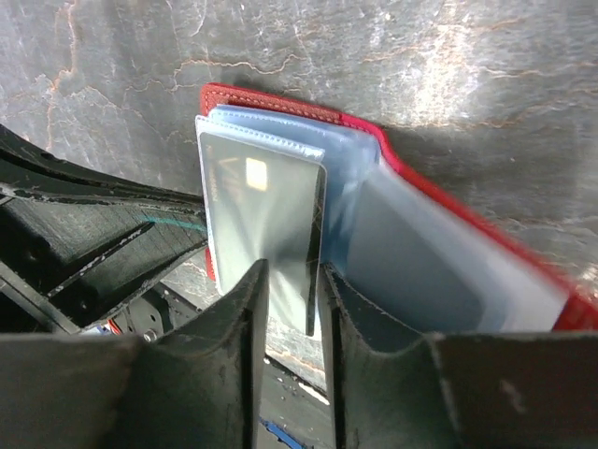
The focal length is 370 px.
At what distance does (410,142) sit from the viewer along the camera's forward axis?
11.9 centimetres

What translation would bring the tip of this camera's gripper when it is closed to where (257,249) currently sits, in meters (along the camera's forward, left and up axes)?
(0.008, 0.015, 0.008)

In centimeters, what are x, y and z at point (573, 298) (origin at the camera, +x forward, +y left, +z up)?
(10.7, -8.1, -2.2)

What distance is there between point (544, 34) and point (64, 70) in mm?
260

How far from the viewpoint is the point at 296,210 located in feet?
0.438

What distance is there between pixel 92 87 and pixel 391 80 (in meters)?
0.191

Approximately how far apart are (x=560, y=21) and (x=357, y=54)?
54 mm

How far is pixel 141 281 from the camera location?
166 millimetres

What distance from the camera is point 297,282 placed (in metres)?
0.152

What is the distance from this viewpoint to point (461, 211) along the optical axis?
118 millimetres

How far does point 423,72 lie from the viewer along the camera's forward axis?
0.355 ft

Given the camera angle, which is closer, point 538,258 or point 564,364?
point 564,364

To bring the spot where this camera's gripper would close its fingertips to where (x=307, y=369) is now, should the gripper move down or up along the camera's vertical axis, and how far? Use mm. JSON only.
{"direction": "down", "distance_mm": 62}

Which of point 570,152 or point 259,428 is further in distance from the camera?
point 259,428

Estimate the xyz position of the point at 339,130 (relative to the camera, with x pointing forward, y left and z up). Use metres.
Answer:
(0.121, -0.014, 0.031)

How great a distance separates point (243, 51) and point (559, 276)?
13.5 centimetres

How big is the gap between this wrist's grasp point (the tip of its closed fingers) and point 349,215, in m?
0.035

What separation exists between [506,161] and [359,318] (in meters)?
0.063

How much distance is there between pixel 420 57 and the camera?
0.107 m

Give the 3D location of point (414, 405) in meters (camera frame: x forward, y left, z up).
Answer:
(0.044, -0.014, -0.022)

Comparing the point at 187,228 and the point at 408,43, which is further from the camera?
the point at 187,228

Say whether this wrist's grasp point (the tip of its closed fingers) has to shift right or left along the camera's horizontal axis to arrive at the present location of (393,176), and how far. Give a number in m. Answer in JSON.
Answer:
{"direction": "right", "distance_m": 0.034}

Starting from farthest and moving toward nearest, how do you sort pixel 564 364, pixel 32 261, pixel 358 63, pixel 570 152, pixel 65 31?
1. pixel 65 31
2. pixel 32 261
3. pixel 358 63
4. pixel 570 152
5. pixel 564 364

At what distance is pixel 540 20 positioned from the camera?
8.8 centimetres

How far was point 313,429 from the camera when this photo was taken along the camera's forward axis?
22.4 cm

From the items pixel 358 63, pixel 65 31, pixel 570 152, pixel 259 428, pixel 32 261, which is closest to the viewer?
pixel 570 152
